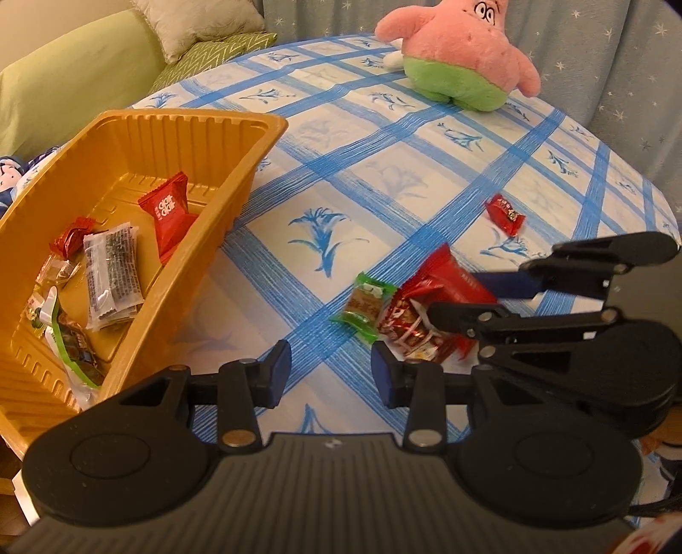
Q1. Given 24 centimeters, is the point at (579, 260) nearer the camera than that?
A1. Yes.

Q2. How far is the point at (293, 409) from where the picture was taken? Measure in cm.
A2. Roughly 16.3 centimeters.

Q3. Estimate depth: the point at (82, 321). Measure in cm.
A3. Roughly 17.9 centimeters from the viewpoint.

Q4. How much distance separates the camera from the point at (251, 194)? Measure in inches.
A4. It's about 10.2 inches away.

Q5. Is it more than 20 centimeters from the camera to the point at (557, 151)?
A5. Yes.

